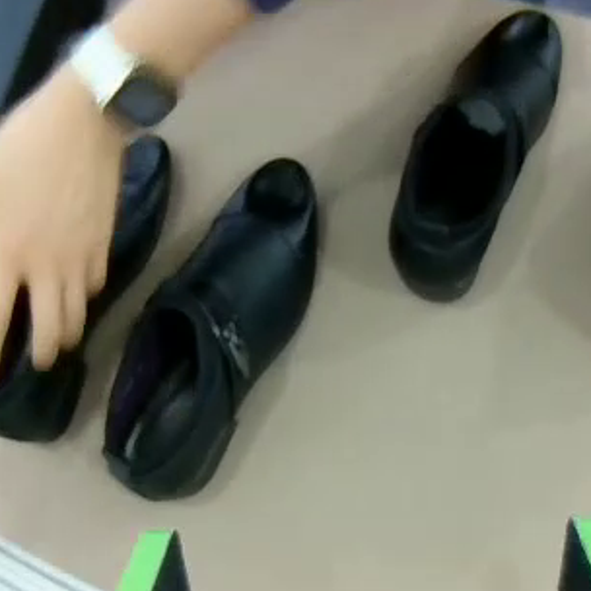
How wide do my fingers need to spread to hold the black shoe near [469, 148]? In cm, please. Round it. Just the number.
7

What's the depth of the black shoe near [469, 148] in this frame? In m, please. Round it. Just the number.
0.48

